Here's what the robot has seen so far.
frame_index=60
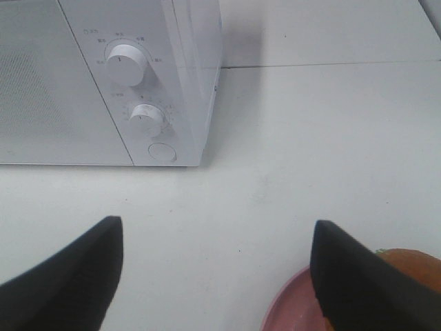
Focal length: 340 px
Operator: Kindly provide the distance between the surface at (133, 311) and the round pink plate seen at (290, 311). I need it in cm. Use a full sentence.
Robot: The round pink plate seen at (290, 311) lies at a distance from the surface at (133, 311) of about 15.8 centimetres.
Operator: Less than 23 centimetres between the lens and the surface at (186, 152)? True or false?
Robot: false
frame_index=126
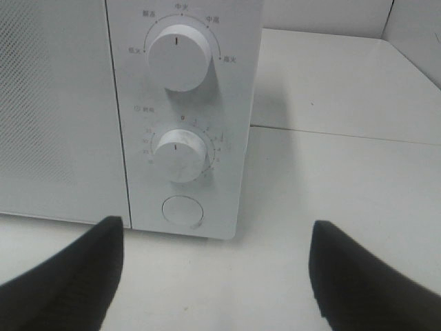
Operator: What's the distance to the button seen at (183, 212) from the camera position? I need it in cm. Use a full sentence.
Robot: The depth of the button seen at (183, 212) is 29.4 centimetres.
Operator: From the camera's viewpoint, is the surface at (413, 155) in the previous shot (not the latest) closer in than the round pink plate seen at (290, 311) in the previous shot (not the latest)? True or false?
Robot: false
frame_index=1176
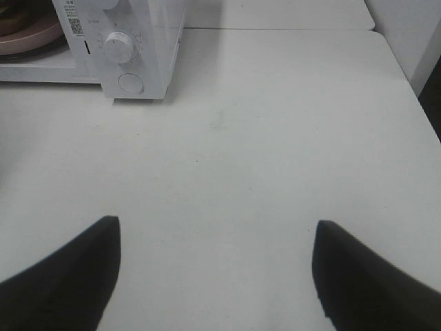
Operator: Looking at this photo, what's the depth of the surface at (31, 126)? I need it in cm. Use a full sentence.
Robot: From the viewpoint of this photo, the surface at (31, 126) is 51.1 centimetres away.
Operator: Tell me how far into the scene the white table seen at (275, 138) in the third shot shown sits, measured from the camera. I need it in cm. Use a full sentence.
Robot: The estimated depth of the white table seen at (275, 138) in the third shot shown from the camera is 48.7 centimetres.
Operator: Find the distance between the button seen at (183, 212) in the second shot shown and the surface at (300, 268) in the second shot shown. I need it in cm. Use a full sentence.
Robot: The distance from the button seen at (183, 212) in the second shot shown to the surface at (300, 268) in the second shot shown is 11.5 centimetres.
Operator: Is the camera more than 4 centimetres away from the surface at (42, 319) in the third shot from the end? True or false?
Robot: true
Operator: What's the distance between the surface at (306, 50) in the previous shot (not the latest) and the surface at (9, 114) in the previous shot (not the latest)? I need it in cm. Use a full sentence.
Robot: The actual distance between the surface at (306, 50) in the previous shot (not the latest) and the surface at (9, 114) in the previous shot (not the latest) is close to 74.8 centimetres.
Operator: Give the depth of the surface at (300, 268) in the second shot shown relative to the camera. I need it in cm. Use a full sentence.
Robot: From the lens, the surface at (300, 268) in the second shot shown is about 30.6 centimetres away.
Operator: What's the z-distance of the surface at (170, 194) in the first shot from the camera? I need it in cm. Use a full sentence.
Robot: The camera sees the surface at (170, 194) in the first shot at a depth of 45.3 centimetres.
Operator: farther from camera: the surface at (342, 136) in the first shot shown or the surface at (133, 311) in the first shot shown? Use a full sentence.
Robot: Ranking the surface at (342, 136) in the first shot shown and the surface at (133, 311) in the first shot shown by depth, the farther comes out as the surface at (342, 136) in the first shot shown.
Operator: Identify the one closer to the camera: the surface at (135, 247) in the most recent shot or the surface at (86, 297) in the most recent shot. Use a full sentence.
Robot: Between the surface at (135, 247) in the most recent shot and the surface at (86, 297) in the most recent shot, the one that comes first in depth is the surface at (86, 297) in the most recent shot.
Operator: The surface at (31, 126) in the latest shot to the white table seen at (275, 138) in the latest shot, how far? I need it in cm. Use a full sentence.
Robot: The estimated distance from the white table seen at (275, 138) in the latest shot to the surface at (31, 126) in the latest shot is 35.8 centimetres.
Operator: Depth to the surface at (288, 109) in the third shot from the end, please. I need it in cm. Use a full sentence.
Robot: The z-distance from the camera to the surface at (288, 109) in the third shot from the end is 53.4 centimetres.
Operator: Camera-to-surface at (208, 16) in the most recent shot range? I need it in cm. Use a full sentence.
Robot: Seen from the camera, the surface at (208, 16) in the most recent shot lies at a depth of 72.9 centimetres.
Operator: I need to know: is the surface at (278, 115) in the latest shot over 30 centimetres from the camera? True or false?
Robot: true
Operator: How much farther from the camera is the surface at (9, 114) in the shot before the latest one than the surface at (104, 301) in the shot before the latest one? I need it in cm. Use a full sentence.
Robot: Subtracting the depth of the surface at (104, 301) in the shot before the latest one from that of the surface at (9, 114) in the shot before the latest one gives 15.6 centimetres.
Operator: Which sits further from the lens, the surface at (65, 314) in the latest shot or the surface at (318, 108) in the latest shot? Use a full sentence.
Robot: Between the surface at (318, 108) in the latest shot and the surface at (65, 314) in the latest shot, the greater distance from the camera belongs to the surface at (318, 108) in the latest shot.
